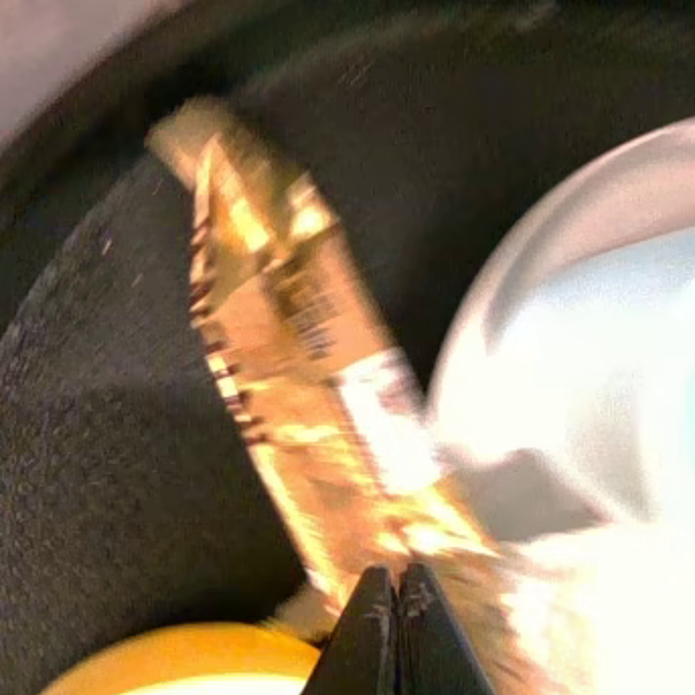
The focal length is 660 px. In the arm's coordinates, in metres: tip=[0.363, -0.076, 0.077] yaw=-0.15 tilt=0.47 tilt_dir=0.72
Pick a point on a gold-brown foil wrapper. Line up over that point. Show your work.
Gold-brown foil wrapper: pixel (311, 371)
Where the gripper would land: (328, 499)
Offset right in the picture ≈ -0.003 m
Offset up in the picture ≈ 0.028 m
Picture right, in the arm's axes = (cos(yaw), sin(yaw)) = (cos(-0.15), sin(-0.15)) = (0.989, -0.149)
Picture up, in the arm's axes = (-sin(yaw), cos(yaw)) = (0.149, 0.989)
Move = offset right · picture right + offset up · picture up = -0.003 · (0.989, -0.149) + 0.028 · (0.149, 0.989) = (0.001, 0.028) m
Goal = tip + move = (0.363, -0.076) + (0.001, 0.028) = (0.364, -0.048) m
Distance to move = √(0.001² + 0.028²) = 0.028 m
Already lined up (within 0.02 m)? 0.028 ≥ 0.02, so no
